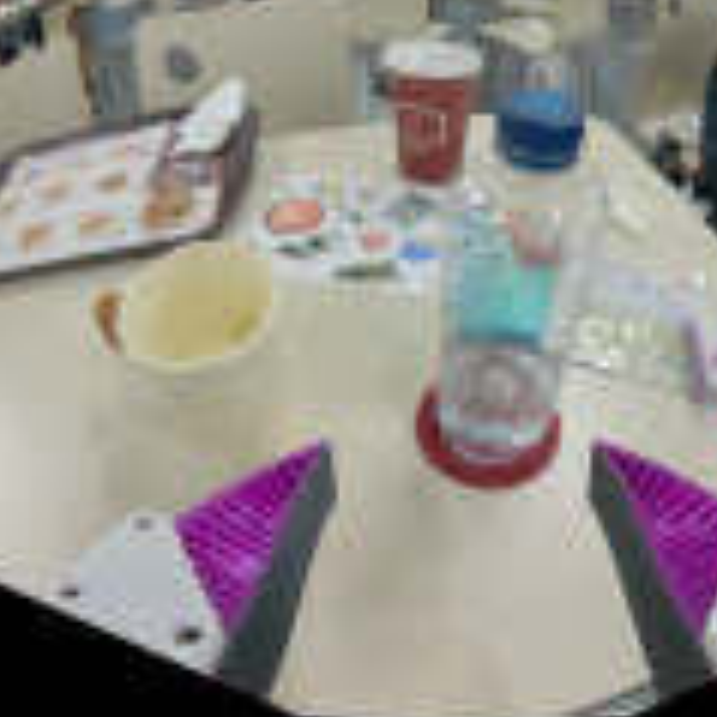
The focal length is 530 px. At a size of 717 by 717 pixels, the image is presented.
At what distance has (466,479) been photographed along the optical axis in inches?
11.60

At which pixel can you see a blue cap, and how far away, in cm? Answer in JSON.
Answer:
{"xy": [539, 147], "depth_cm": 15.6}

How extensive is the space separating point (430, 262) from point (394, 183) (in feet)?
0.391

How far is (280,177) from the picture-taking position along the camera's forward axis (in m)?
0.508

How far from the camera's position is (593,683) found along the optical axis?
21.0cm

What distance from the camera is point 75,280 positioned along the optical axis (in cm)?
43.6

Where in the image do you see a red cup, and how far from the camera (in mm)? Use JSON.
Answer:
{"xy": [430, 105], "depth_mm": 411}

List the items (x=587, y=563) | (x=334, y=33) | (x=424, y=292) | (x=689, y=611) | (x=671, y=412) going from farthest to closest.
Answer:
1. (x=334, y=33)
2. (x=424, y=292)
3. (x=671, y=412)
4. (x=587, y=563)
5. (x=689, y=611)

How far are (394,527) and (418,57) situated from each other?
37.8cm

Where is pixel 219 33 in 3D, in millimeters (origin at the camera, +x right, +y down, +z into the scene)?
(-233, -465, 662)

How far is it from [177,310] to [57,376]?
0.158 m

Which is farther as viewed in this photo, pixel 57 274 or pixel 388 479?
pixel 57 274

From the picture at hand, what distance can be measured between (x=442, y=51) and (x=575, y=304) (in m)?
0.339

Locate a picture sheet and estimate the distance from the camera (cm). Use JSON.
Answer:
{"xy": [93, 189], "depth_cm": 51.6}

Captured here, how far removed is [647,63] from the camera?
99.1 centimetres

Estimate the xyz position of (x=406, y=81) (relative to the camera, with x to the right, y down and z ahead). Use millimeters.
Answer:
(34, -232, 400)

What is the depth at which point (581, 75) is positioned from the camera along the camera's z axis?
95.58 inches

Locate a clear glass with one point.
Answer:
(503, 340)

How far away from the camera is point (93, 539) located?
284 mm

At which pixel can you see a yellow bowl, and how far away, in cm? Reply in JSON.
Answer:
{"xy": [195, 304], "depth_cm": 30.5}

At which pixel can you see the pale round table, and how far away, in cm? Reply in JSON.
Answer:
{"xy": [394, 581], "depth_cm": 26.5}

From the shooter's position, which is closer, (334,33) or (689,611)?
(689,611)

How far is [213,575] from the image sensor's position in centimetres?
9.6
